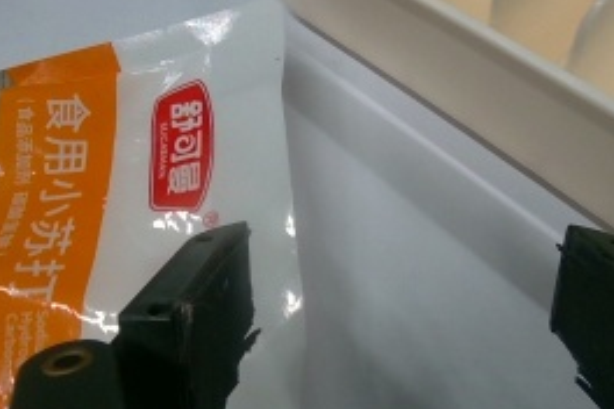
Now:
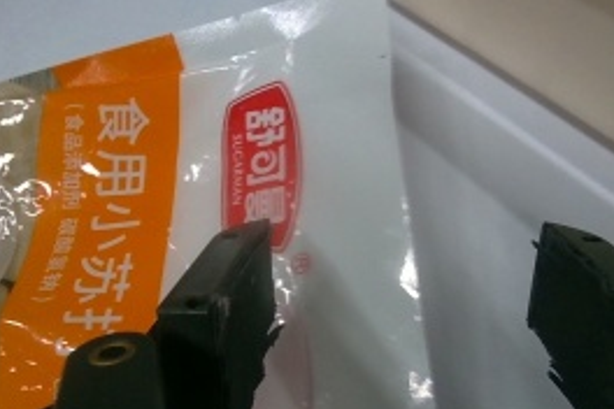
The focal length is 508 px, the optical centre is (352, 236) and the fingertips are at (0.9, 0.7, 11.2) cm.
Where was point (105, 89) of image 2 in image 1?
[53, 87]
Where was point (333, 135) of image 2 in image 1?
[238, 122]
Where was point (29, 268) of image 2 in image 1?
out of view
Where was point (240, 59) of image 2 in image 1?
[167, 63]
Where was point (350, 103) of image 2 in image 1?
[254, 96]
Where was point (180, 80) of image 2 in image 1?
[117, 79]
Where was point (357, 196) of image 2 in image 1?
[257, 168]
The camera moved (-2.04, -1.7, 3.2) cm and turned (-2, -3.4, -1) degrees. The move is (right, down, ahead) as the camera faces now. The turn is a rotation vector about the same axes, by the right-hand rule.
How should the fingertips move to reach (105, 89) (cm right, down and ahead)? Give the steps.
In image 1: (53, 87)
Lens distortion: small
Without the rotation = (53, 87) rotated by (2, 3.4, 1) degrees = (92, 68)
Disparity in y = 68 − 89 = -21 px
Pixels from centre = 68 − 236 = -168 px
Depth = (focal length × move down − pixels from centre × move ahead) ÷ disparity = (508 × (-1.7) − (-168) × 3.2) ÷ (-21) = (-863.6 − (-537.6)) ÷ (-21) = -326 ÷ (-21) = 15.5 cm
Right of the camera = (x − centre x) × depth ÷ focal length = (105 − 352) × 15.5 ÷ 508 = -7.5 cm
Down from the camera = (y − centre y) × depth ÷ focal length = (89 − 236) × 15.5 ÷ 508 = -4.5 cm
Offset = (right, down, depth) − fingertips = (-7.5, -4.5, 15.5) − (0.9, 0.7, 11.2) = (-8.4, -5.2, 4.3) cm
Between the fingers? no
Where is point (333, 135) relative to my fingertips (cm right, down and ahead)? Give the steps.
In image 1: (238, 122)
Lens distortion: small
Without the rotation = (238, 122) rotated by (2, 3.4, 1) degrees = (271, 103)
Disparity in x = 271 − 333 = -62 px
Pixels from centre = 271 − 352 = -81 px
Depth = (focal length × move right − pixels from centre × move ahead) ÷ disparity = (508 × (-2.04) − (-81) × 3.2) ÷ (-62) = (-1036.32 − (-259.2)) ÷ (-62) = -777.12 ÷ (-62) = 12.5 cm
Right of the camera = (x − centre x) × depth ÷ focal length = (333 − 352) × 12.5 ÷ 508 = -0.5 cm
Down from the camera = (y − centre y) × depth ÷ focal length = (135 − 236) × 12.5 ÷ 508 = -2.5 cm
Offset = (right, down, depth) − fingertips = (-0.5, -2.5, 12.5) − (0.9, 0.7, 11.2) = (-1.4, -3.2, 1.3) cm
Between the fingers? no
